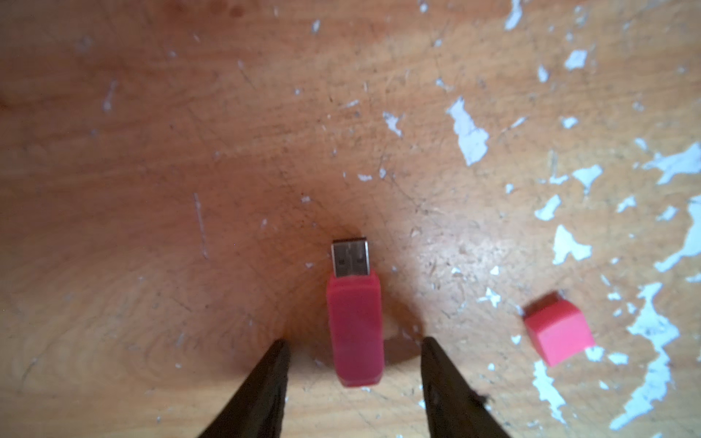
Question: What's the range from the camera to the surface at column 300, row 143?
Answer: 77 millimeters.

Question: I want to know how far the surface at column 517, row 66 is from the camera.
Answer: 74 millimeters.

Question: Measure how far the surface at column 311, row 280 and the surface at column 556, row 118 are from each other.
Answer: 95 millimeters.

Question: So how far away from us is the surface at column 308, row 126 in this picture?
Answer: 76 millimeters.

Question: Would the surface at column 68, row 304 be more than 40 millimeters from the camera in this shot? True or false?
Answer: True.

Question: The surface at column 300, row 143 from the surface at column 308, row 126, distance?
Answer: 5 millimeters.

Question: How far apart are the surface at column 68, row 304 and the surface at column 597, row 184 in real space, point to point?
Answer: 190 millimeters.

